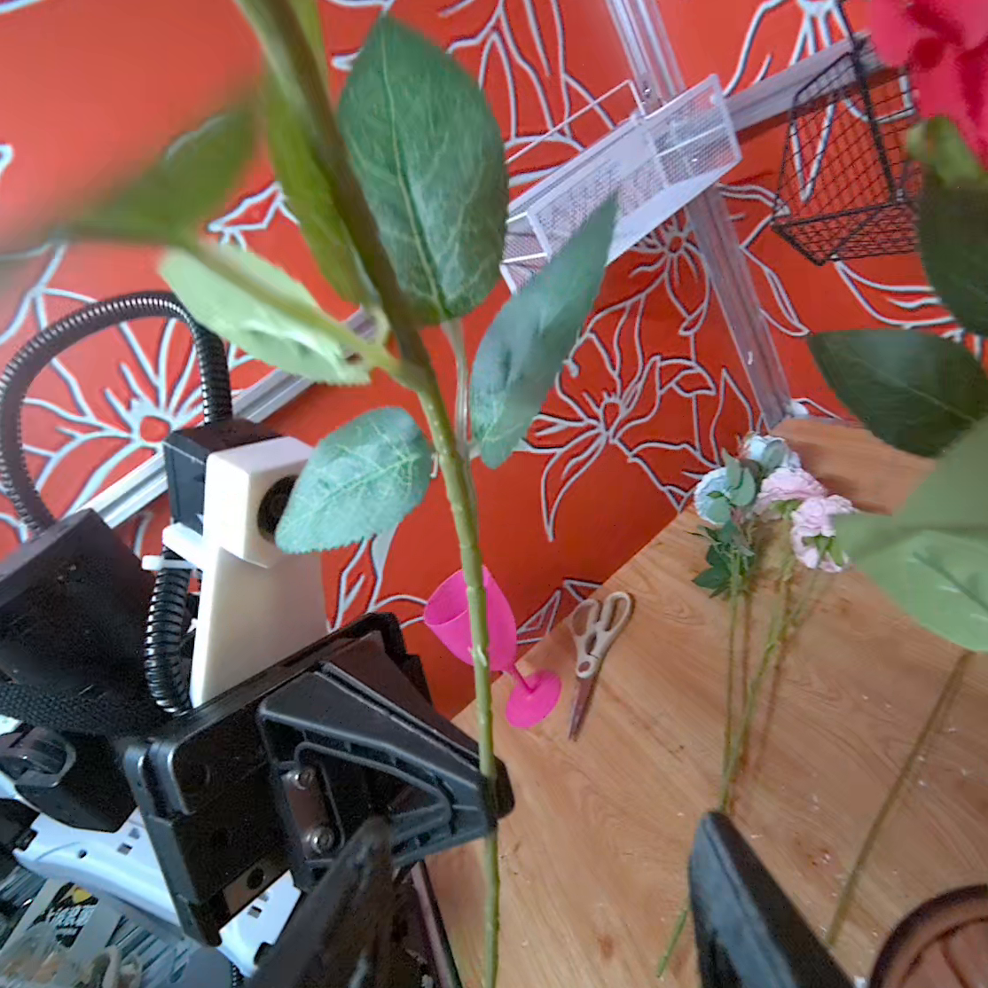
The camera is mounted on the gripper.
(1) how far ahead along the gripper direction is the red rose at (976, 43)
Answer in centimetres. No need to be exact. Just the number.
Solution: 8
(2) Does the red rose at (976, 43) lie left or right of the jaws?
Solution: right
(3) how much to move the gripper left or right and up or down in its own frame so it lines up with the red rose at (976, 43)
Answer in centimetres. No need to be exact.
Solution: 8 to the right, 11 up
